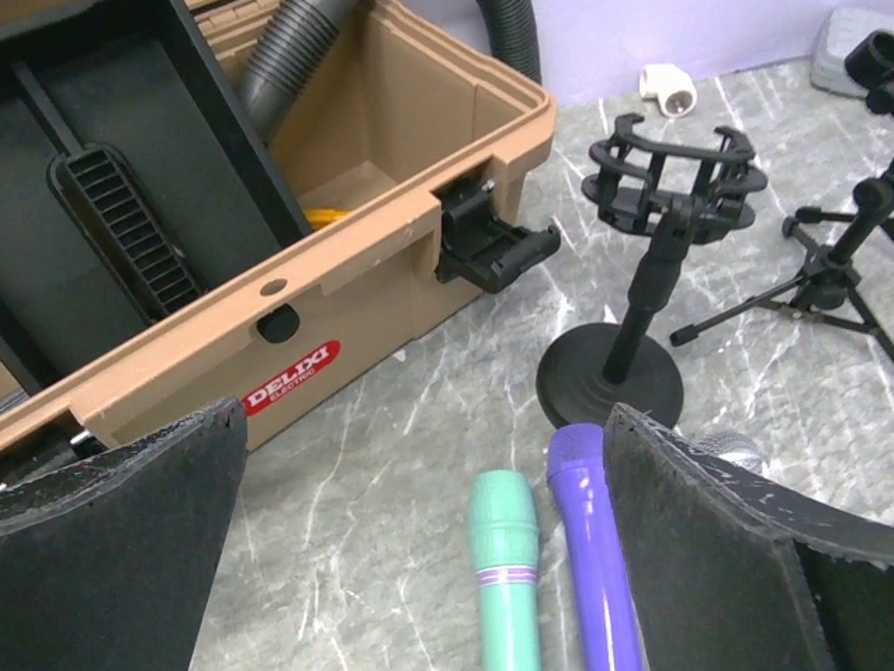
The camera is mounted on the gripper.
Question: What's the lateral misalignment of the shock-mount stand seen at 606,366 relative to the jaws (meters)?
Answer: right by 0.119

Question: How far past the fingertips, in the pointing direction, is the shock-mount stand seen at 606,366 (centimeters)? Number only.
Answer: 18.7

